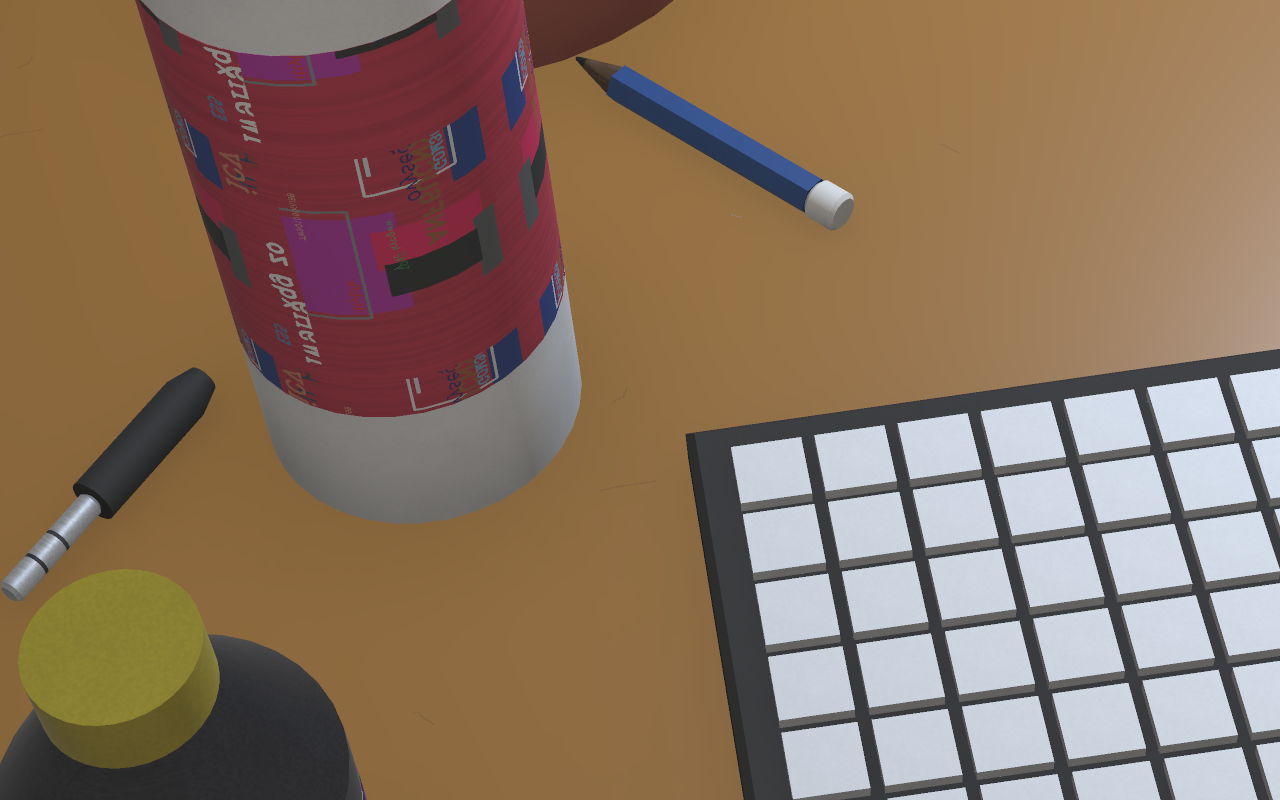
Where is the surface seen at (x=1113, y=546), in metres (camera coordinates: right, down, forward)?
(0.102, 0.032, 0.582)

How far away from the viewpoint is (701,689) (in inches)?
23.13

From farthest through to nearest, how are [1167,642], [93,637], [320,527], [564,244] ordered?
[564,244] > [320,527] > [1167,642] > [93,637]

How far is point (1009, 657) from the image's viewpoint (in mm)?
566

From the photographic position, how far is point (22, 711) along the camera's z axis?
0.598m

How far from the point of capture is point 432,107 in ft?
1.724

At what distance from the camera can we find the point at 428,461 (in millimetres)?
604

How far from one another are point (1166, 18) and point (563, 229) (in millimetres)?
170

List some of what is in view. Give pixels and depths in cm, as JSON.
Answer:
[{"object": "pencil", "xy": [724, 143], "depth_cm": 67.6}]

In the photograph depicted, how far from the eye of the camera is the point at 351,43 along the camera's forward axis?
19.86 inches

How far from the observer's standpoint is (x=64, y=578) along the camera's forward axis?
0.620m

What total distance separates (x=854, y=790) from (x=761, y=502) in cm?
7.6

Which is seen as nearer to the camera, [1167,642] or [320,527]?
[1167,642]

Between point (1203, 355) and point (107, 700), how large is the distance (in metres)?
0.307

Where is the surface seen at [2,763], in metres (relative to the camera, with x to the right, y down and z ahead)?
(-0.111, 0.063, 0.469)

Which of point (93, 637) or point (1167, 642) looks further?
point (1167, 642)

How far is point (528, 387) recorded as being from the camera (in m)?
0.605
